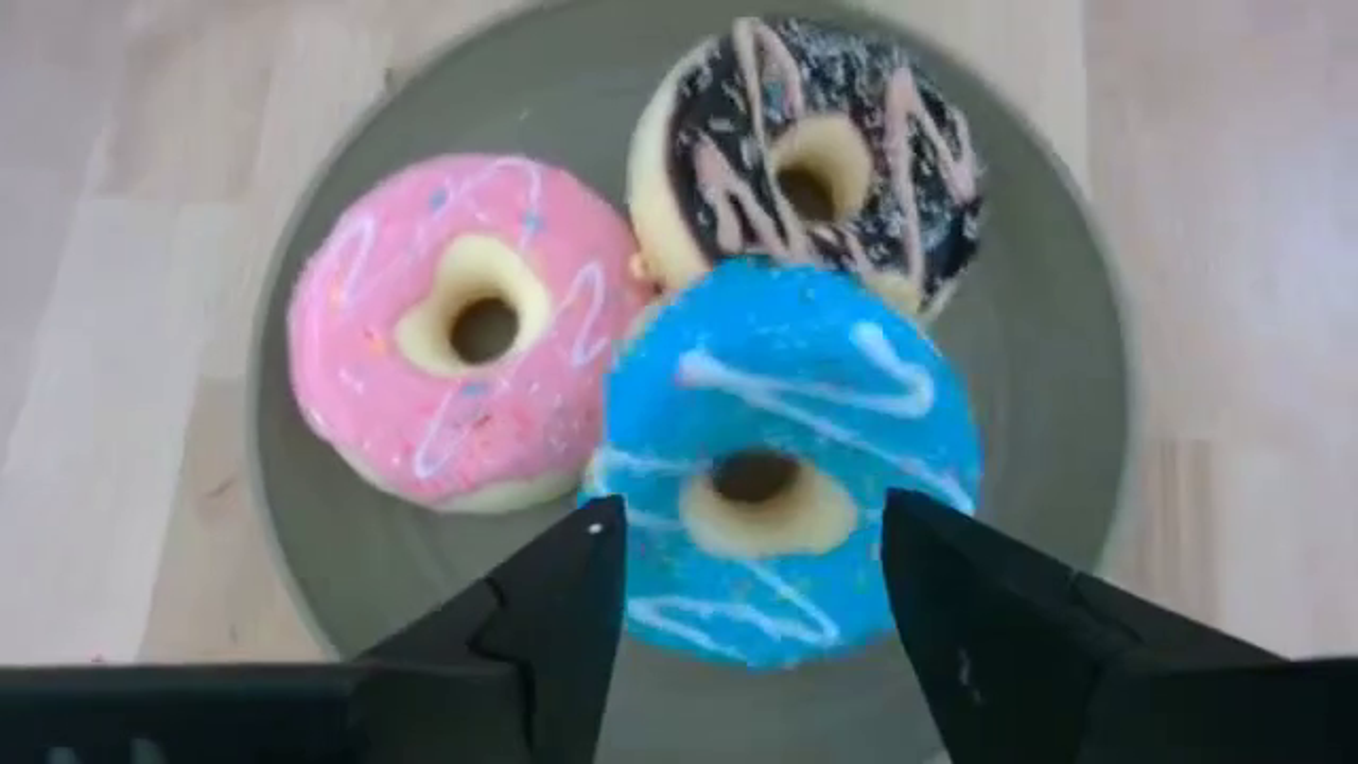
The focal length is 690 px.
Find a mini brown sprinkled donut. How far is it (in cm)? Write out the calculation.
Position in the image: (803, 162)
Opposite edges: (633, 141), (979, 181)
Apparent size = √((979 − 633)² + (181 − 141)²) = 348 px
Real size ≈ 7.8 cm
Depth = focal length × real size ÷ apparent size = 690 × 7.8 ÷ 348 = 15.5 cm
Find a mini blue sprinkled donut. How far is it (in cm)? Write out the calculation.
Position in the image: (775, 378)
Opposite edges: (740, 664), (829, 273)
Apparent size = √((829 − 740)² + (664 − 273)²) = 401 px
Real size ≈ 7.3 cm
Depth = focal length × real size ÷ apparent size = 690 × 7.3 ÷ 401 = 12.6 cm
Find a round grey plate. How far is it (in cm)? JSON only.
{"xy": [535, 92], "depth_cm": 18.1}
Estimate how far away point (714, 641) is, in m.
0.125
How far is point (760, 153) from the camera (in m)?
0.144
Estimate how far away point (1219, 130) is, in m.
0.197
